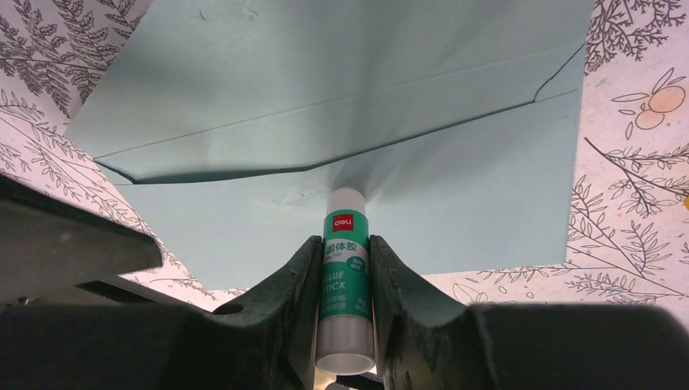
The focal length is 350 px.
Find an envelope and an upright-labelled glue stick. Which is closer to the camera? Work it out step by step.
Envelope: at (266, 101), depth ≈ 14.3 cm
Upright-labelled glue stick: at (345, 357), depth ≈ 10.6 cm
Comparison: 10.6 < 14.3
Closer to the camera: upright-labelled glue stick
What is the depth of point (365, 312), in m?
0.116
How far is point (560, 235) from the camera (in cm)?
16.4
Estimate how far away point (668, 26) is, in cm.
10.4
